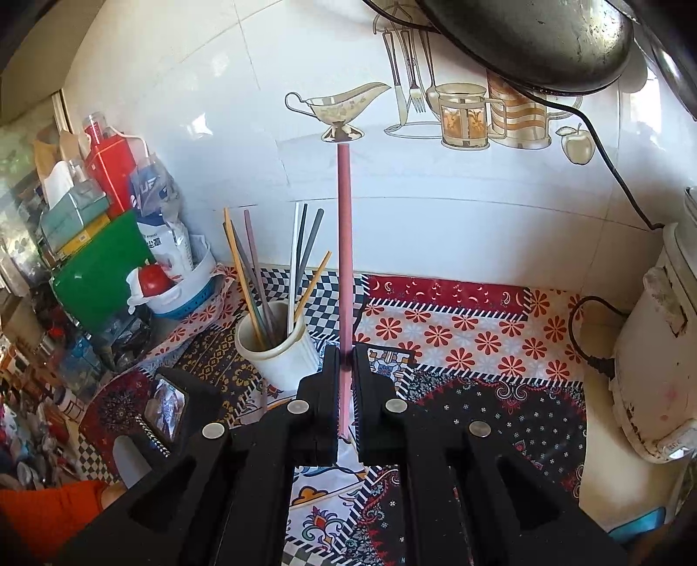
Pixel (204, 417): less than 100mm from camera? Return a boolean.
false
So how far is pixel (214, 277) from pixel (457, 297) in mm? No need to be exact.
roughly 465mm
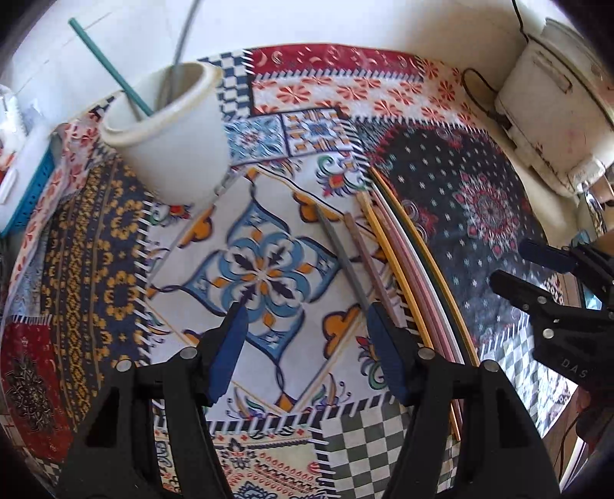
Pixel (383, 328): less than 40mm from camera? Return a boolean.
false
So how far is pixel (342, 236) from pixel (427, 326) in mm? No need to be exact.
roughly 96mm
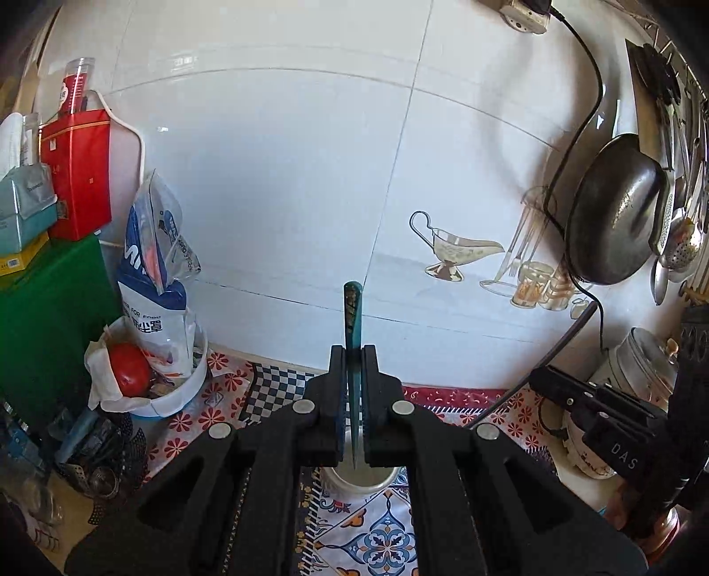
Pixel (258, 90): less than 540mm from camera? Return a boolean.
true
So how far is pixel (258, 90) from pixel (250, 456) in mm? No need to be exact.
roughly 322mm
